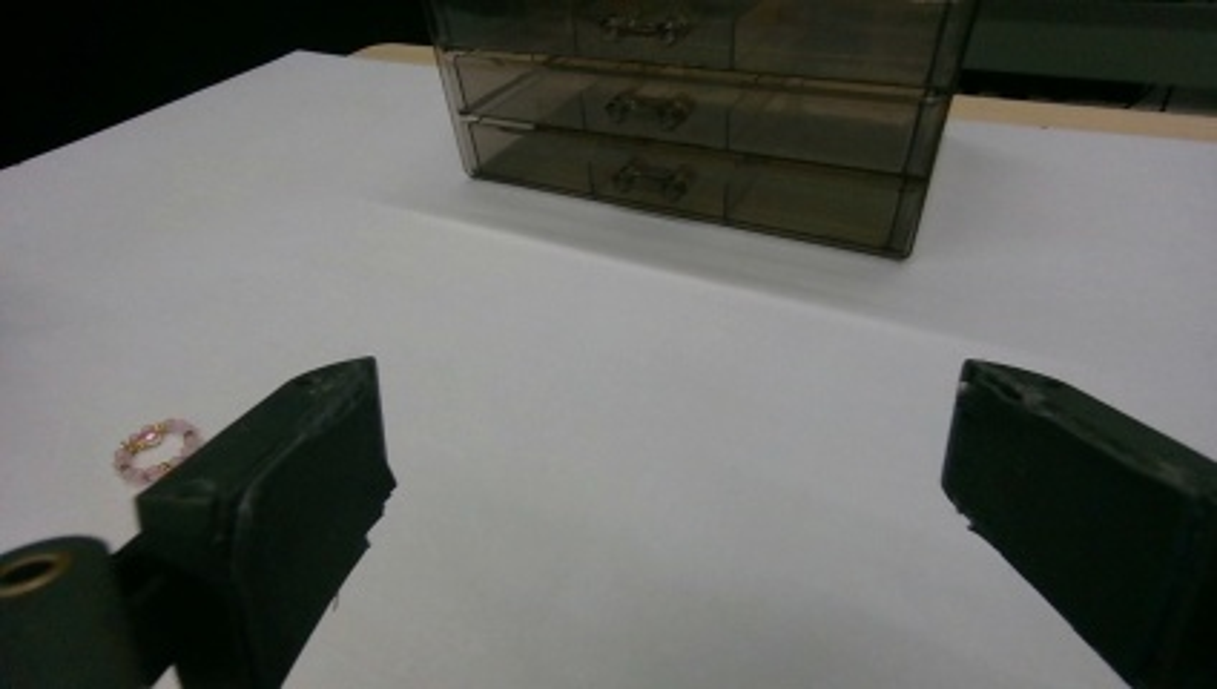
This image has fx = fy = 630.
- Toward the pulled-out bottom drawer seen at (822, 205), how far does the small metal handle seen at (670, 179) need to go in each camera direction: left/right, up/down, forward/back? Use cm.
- 6.2 cm right, then 1.8 cm down, then 2.7 cm back
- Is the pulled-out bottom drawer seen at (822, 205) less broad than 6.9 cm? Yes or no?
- Yes
